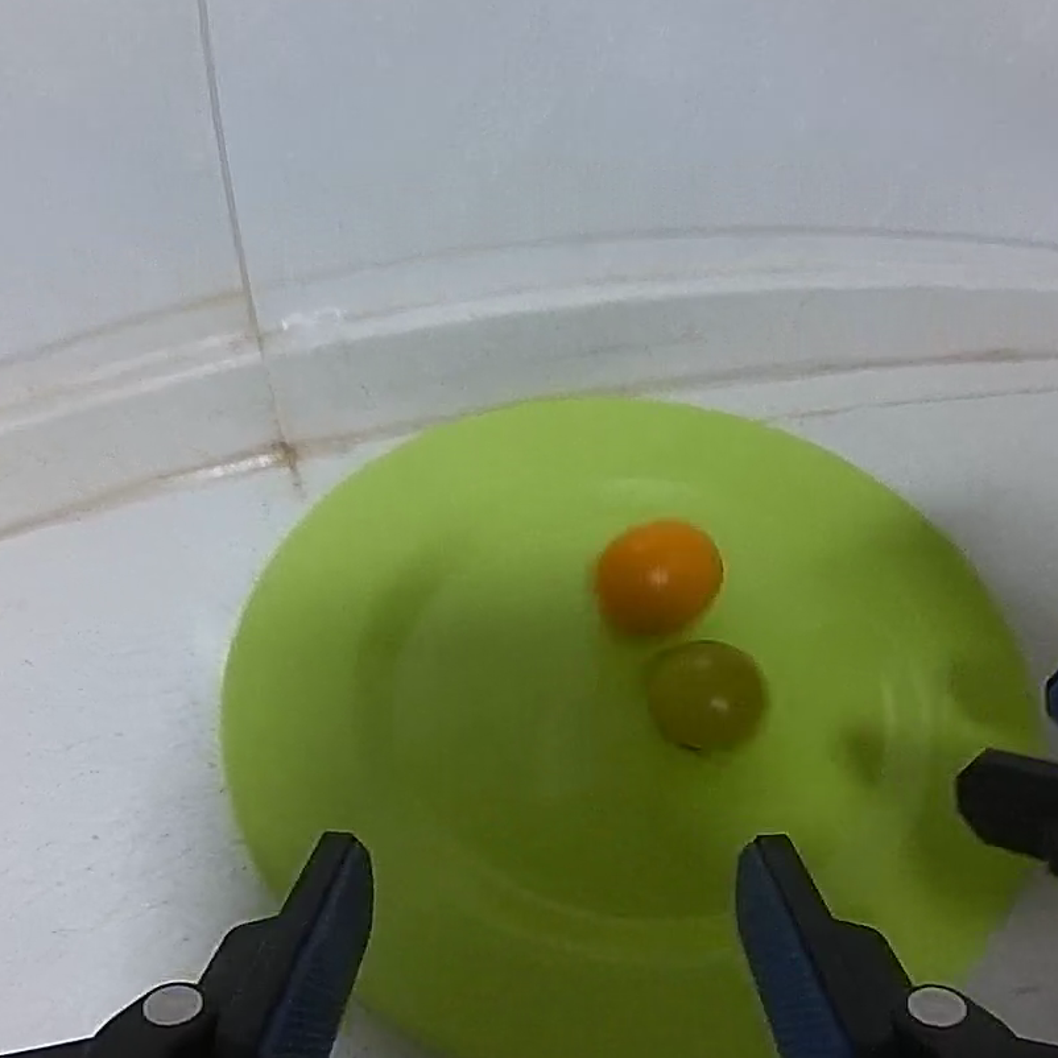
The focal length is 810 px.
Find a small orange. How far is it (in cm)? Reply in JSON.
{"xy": [654, 579], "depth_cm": 21.6}
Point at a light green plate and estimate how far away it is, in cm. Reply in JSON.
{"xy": [434, 693], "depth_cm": 21.3}
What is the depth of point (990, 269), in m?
0.323
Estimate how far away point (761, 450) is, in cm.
26.3
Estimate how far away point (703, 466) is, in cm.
26.3
